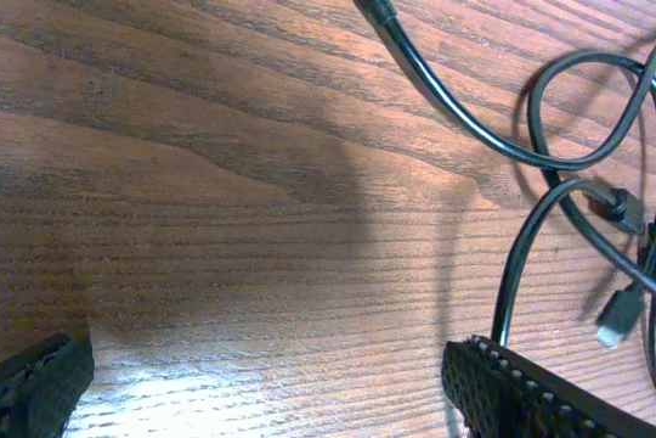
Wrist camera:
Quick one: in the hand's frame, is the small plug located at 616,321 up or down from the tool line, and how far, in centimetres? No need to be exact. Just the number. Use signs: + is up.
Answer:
-5
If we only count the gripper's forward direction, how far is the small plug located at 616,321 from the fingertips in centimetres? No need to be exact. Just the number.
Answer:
7
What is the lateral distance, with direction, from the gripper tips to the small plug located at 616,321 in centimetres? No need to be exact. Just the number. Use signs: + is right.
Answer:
16
